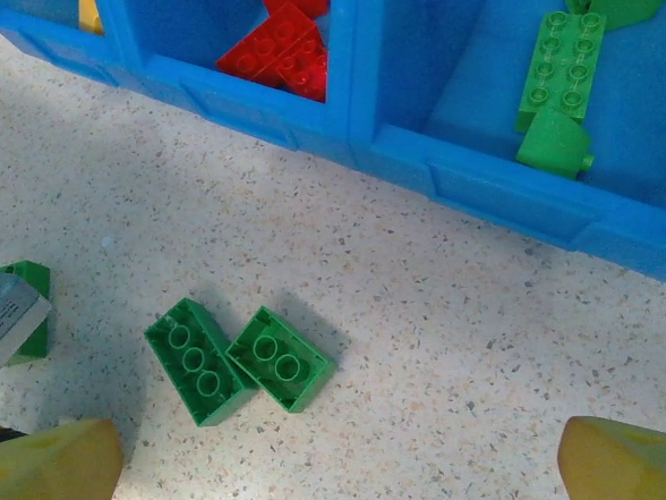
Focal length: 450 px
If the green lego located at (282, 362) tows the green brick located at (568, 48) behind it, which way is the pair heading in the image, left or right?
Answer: left
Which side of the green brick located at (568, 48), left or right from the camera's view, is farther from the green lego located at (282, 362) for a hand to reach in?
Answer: right
